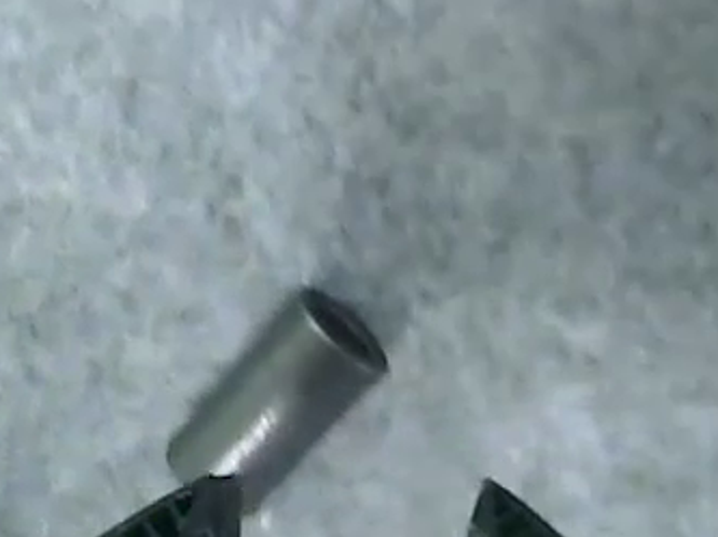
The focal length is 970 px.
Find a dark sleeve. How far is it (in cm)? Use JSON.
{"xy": [281, 395], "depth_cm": 14.1}
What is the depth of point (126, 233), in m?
0.15
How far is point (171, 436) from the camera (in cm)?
16.1
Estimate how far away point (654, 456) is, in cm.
15.7
